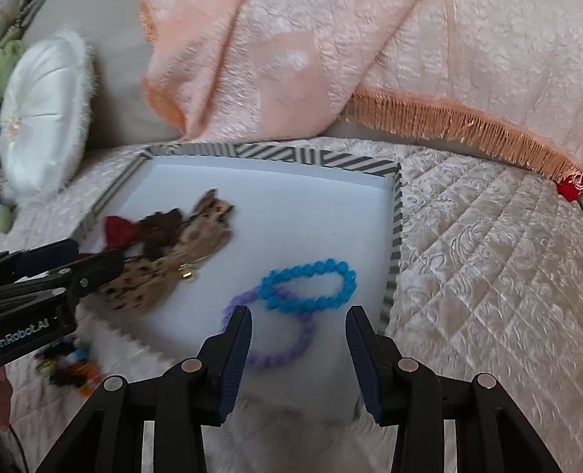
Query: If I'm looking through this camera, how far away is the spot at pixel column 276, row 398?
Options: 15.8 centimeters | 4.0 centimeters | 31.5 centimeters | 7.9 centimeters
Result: 15.8 centimeters
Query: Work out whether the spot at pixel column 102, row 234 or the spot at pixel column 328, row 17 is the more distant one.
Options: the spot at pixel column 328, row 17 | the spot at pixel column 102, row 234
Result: the spot at pixel column 102, row 234
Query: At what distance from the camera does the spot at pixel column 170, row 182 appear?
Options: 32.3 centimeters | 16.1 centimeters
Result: 32.3 centimeters
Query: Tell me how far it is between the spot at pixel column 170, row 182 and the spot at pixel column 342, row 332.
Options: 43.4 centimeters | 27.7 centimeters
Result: 27.7 centimeters
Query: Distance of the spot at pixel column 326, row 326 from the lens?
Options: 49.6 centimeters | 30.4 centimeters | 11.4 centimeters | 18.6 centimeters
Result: 18.6 centimeters
